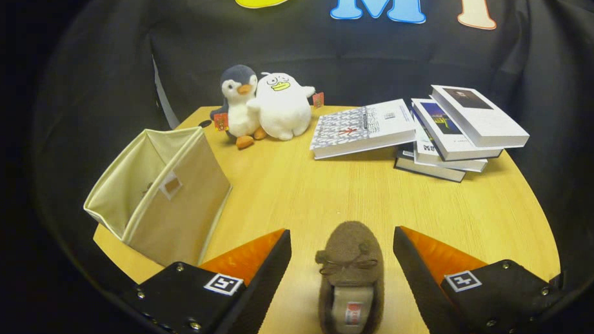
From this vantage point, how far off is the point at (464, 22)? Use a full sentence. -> In this image, the depth of the point at (464, 22) is roughly 39.0 cm.
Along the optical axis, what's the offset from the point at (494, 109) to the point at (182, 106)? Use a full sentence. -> Relative to the camera, the point at (182, 106) is deeper than the point at (494, 109) by 65.0 cm.
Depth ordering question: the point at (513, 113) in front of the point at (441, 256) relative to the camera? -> No.
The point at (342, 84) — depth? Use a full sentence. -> Measured from the camera, the point at (342, 84) is 74.6 cm away.
